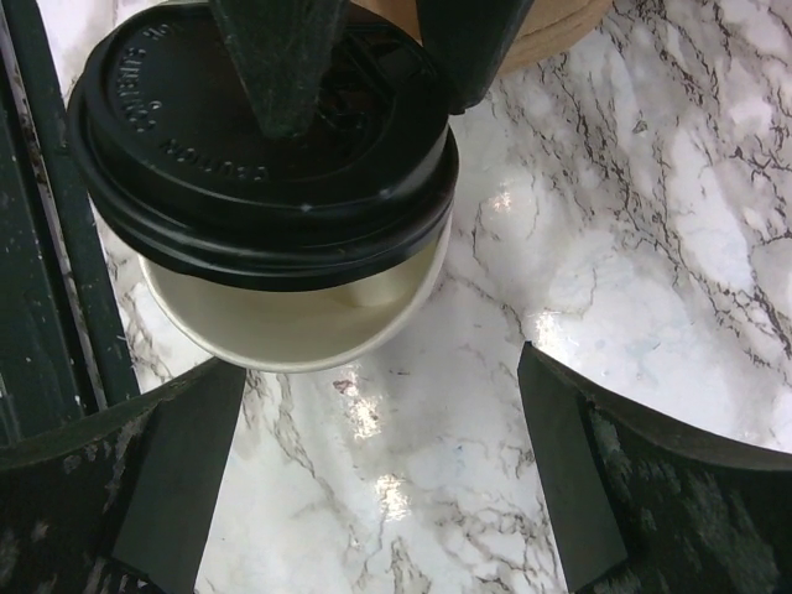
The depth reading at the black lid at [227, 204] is 3.3 inches.
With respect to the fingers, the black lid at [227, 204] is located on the left.
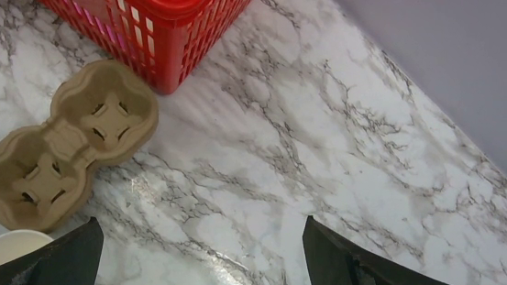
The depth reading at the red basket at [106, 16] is 13.9 inches.
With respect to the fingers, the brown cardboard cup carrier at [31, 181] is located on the left.
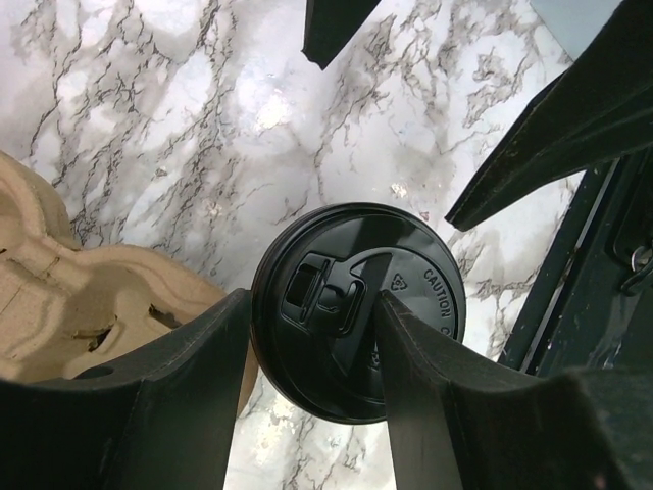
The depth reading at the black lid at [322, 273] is 5.8 inches.
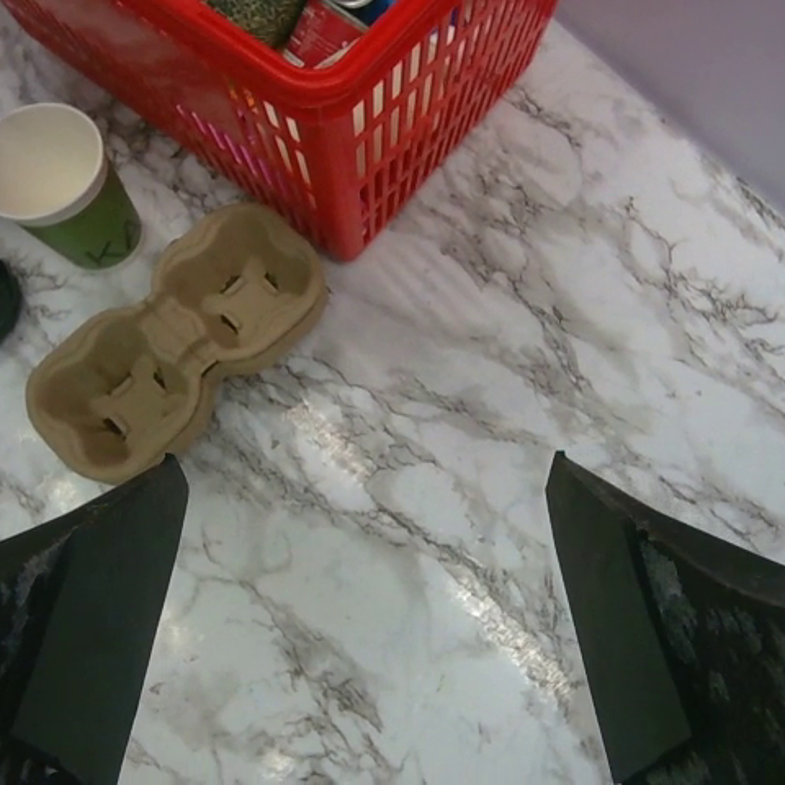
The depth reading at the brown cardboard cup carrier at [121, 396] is 18.2 inches.
